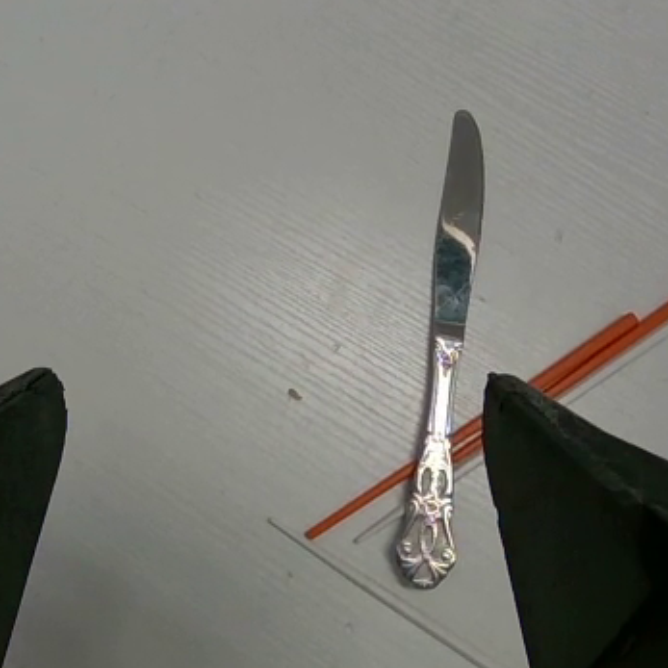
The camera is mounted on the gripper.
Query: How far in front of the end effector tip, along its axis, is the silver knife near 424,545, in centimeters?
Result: About 4.8 cm.
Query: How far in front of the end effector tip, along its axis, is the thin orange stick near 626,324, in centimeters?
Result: About 14.4 cm.
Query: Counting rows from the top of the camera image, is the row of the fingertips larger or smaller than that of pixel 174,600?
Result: The row number is smaller for the fingertips.
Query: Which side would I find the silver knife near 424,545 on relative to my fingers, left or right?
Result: For the silver knife near 424,545, it's right.
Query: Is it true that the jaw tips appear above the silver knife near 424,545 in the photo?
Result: Yes.
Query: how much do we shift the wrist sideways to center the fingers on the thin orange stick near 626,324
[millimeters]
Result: About 165 mm right.
